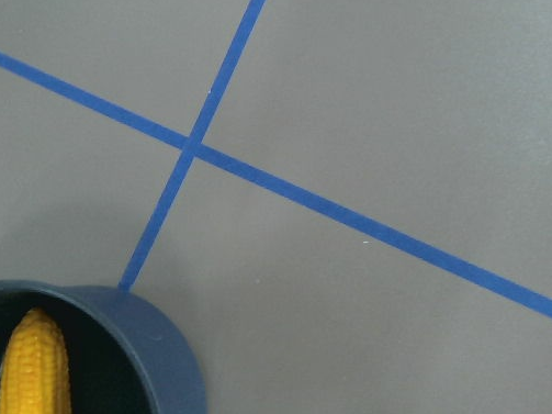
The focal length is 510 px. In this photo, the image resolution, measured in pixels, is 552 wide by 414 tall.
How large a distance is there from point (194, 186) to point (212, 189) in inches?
0.50

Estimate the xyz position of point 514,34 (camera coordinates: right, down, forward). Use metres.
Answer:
(0.150, -0.109, 0.320)

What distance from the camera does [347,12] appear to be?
0.34 metres

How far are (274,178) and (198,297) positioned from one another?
94 millimetres

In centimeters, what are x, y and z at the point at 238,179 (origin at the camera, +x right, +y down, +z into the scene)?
(-2.5, -1.9, 34.2)

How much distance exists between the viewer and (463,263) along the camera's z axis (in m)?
0.31

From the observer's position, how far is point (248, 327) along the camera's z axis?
12.98 inches

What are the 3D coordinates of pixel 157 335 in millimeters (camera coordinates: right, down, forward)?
(-70, 76, 299)

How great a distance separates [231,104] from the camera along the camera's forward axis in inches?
13.74

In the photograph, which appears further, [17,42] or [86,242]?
[17,42]

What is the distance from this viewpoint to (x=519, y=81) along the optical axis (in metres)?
0.32

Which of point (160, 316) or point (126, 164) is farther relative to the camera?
point (126, 164)

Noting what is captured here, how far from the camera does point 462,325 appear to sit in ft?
1.01

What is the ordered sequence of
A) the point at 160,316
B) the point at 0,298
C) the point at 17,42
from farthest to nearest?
1. the point at 17,42
2. the point at 160,316
3. the point at 0,298

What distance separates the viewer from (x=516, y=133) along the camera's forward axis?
31.4 centimetres

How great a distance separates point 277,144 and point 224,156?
0.04 m

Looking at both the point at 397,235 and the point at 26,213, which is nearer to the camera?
the point at 397,235

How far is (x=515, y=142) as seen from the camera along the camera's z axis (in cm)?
31.3

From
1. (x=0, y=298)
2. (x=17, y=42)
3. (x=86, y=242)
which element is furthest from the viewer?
(x=17, y=42)

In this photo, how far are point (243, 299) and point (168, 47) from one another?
0.607ft

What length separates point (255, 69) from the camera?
34.9 centimetres

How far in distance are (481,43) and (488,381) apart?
0.21 metres

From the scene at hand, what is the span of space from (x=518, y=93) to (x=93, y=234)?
296 millimetres
